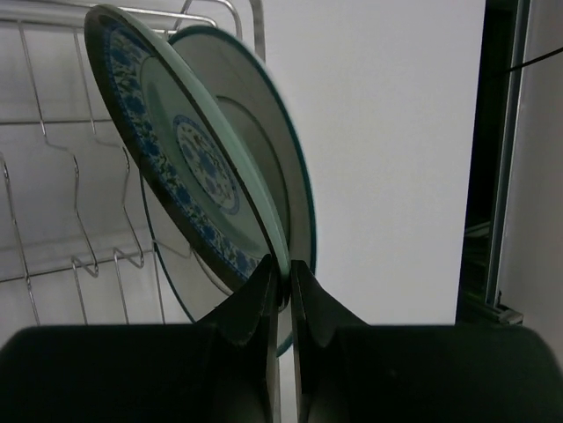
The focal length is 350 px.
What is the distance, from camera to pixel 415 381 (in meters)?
0.03

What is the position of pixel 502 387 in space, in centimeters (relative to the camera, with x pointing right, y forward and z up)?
(1.9, 3.0, -1.5)

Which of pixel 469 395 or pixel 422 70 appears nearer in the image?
pixel 469 395

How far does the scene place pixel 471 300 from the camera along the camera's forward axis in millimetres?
762

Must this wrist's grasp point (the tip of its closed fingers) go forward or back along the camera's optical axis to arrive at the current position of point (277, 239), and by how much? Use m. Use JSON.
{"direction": "back", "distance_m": 0.027}

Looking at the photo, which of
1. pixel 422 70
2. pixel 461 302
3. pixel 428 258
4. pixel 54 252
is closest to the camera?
pixel 54 252

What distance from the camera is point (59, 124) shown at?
26.1 centimetres

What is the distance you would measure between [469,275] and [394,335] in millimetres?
838

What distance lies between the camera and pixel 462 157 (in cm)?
49.0

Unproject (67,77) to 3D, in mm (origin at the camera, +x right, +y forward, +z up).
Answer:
(-166, 257, 104)

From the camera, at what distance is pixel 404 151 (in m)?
0.43

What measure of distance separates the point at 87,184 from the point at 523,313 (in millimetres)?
800

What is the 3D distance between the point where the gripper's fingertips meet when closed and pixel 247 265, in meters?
0.04

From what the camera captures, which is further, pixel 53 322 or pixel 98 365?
pixel 53 322

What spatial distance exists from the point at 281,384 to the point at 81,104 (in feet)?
1.21

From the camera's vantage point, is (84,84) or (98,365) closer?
(98,365)

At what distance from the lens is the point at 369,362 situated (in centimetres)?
3.4

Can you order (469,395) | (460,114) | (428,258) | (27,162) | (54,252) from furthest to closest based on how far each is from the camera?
(428,258)
(460,114)
(54,252)
(27,162)
(469,395)

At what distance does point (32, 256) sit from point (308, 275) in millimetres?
261

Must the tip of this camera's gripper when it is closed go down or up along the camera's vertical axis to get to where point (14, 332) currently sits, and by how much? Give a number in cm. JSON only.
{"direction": "down", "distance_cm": 7.4}

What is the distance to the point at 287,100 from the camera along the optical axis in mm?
345

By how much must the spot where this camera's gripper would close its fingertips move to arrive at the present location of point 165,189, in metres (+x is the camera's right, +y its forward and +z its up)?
(-0.070, 0.058, 0.037)

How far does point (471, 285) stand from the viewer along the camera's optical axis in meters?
0.76

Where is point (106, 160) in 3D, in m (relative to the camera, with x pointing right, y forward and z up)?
(-0.148, 0.282, 0.045)

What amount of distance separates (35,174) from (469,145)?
0.51m

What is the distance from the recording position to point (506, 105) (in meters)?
0.62

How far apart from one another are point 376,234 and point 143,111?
334 mm
